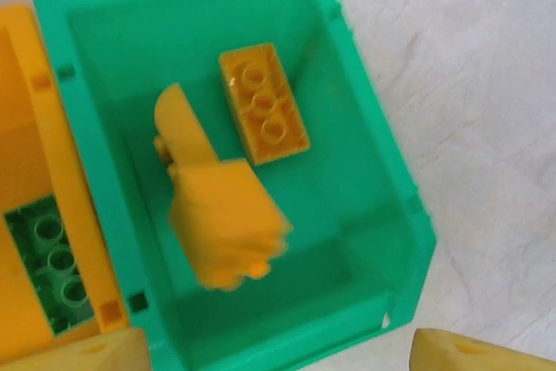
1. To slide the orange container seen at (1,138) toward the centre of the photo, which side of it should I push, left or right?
left
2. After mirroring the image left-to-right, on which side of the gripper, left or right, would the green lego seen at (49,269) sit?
right
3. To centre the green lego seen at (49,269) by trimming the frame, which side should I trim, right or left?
right
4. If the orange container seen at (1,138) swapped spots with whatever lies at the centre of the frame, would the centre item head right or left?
left
